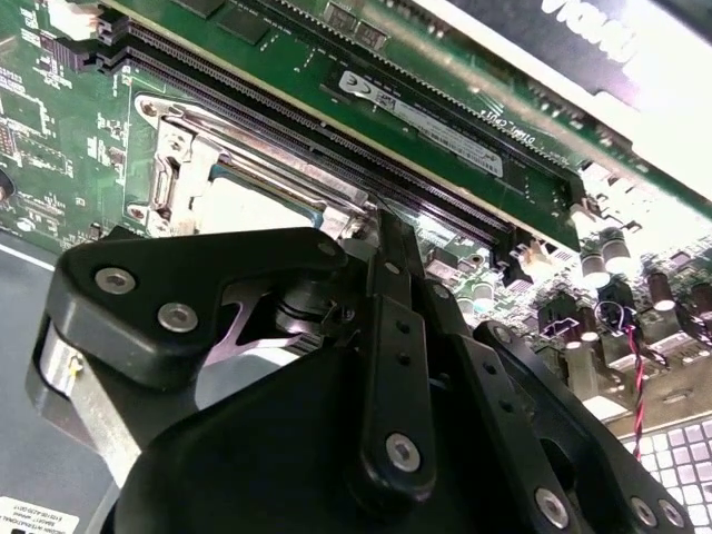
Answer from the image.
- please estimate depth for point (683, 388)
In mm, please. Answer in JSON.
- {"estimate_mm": 159}
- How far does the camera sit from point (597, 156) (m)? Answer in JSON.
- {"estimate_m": 0.125}
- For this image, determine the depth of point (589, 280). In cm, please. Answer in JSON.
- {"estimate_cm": 15.4}
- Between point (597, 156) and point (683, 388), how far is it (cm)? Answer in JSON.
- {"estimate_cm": 9.8}
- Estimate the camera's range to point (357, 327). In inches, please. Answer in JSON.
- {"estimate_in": 3.8}
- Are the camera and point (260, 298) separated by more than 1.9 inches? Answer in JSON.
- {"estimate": true}
